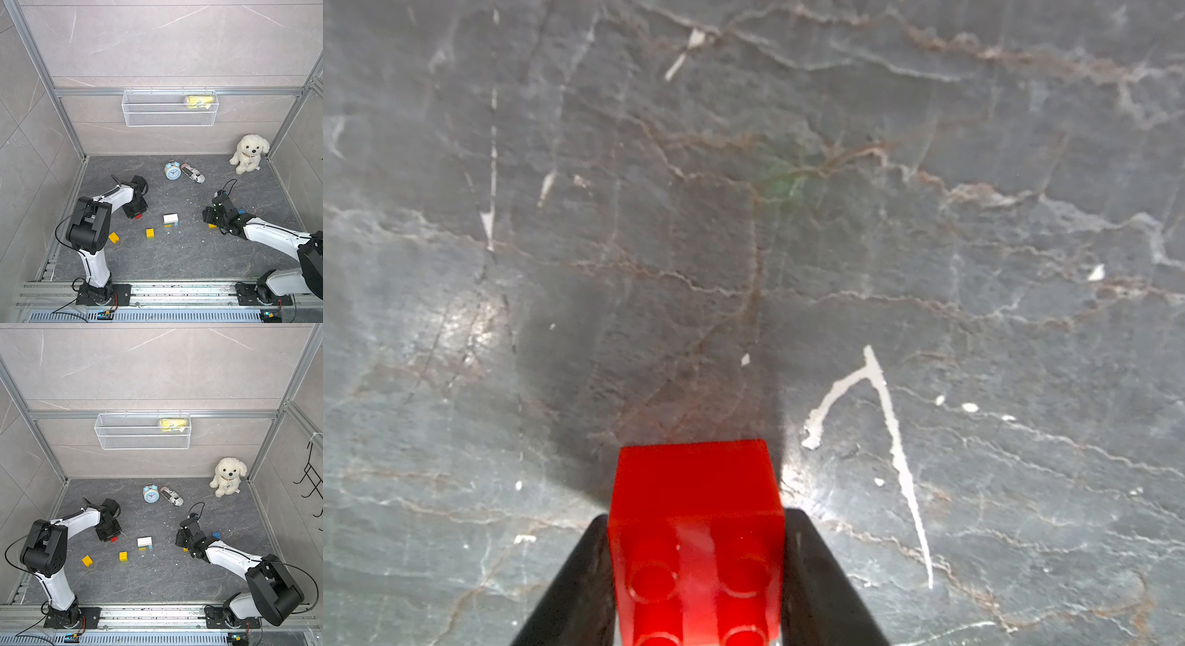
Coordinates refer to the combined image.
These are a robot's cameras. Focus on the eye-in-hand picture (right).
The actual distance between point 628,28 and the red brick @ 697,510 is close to 7.7 cm.
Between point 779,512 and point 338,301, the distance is 8.8 cm.
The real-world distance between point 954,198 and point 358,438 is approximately 12.5 cm.
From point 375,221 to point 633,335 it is 4.9 cm.
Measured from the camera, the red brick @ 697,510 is 8.4 cm away.
